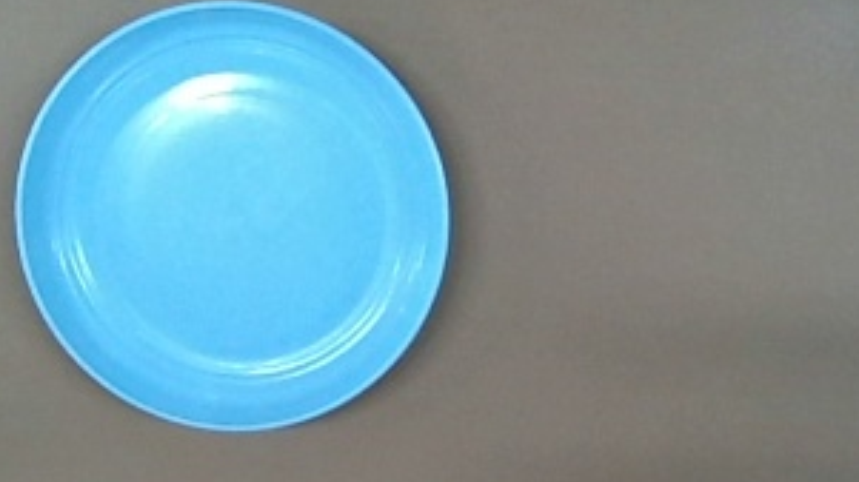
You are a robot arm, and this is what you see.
camera to the blue plate distance pls
Measure in inches. A rough figure will do. Digits only.
Answer:
21
Planning a pinch grasp on the blue plate: how wide is it in inches? A rough figure will do. Digits only.
Answer:
8
